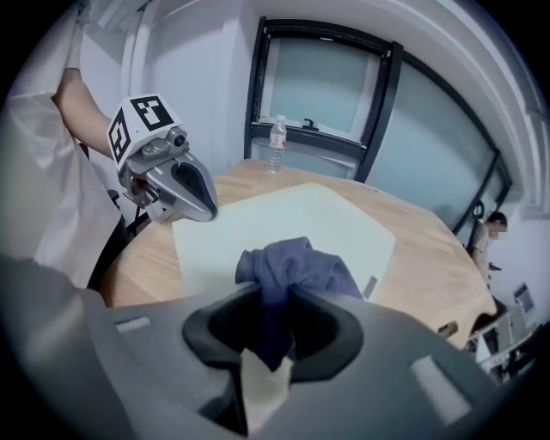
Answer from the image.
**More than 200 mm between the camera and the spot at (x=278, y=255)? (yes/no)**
no

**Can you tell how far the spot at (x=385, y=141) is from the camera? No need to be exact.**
704 mm

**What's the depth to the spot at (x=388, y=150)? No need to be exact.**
737 mm

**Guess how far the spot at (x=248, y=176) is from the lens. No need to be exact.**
481 mm

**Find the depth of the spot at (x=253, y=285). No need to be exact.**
96 mm

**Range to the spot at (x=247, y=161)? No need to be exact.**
634 mm

